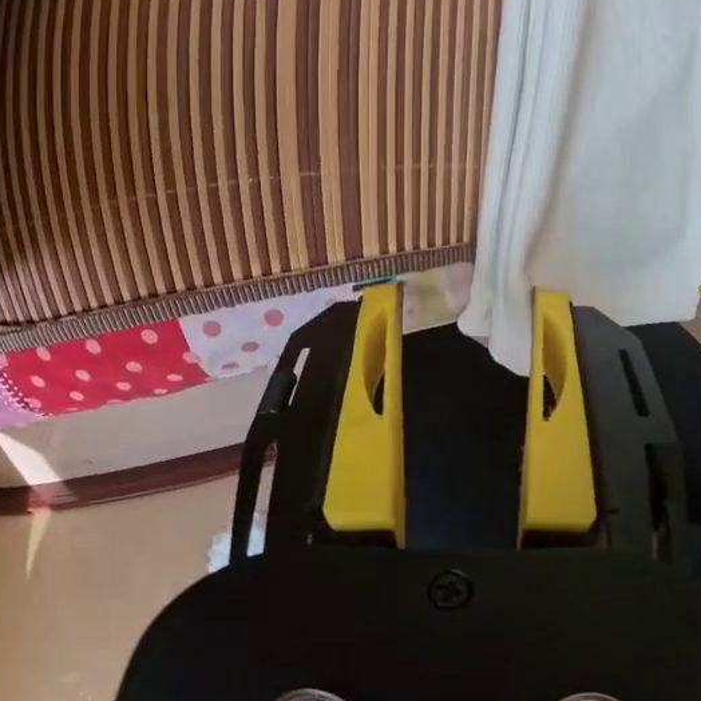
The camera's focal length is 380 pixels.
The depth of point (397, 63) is 159mm.
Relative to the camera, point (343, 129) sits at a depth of 175mm.
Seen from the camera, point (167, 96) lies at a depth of 148mm.
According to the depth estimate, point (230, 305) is 212mm from the camera.
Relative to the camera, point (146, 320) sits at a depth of 201mm.
